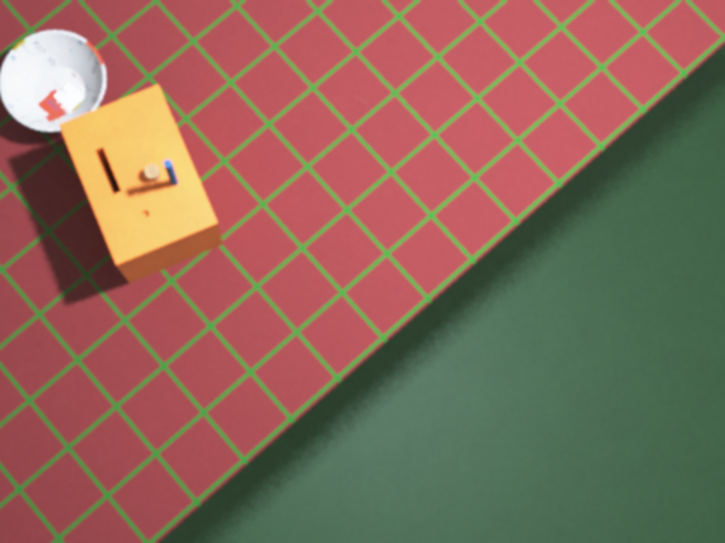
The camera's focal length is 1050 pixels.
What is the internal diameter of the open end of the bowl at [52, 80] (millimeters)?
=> 85
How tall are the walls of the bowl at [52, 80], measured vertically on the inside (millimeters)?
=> 26
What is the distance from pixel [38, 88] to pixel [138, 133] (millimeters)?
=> 136
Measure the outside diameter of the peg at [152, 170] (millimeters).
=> 12
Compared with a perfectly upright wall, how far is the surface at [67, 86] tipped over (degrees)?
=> 90
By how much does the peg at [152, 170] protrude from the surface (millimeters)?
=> 10
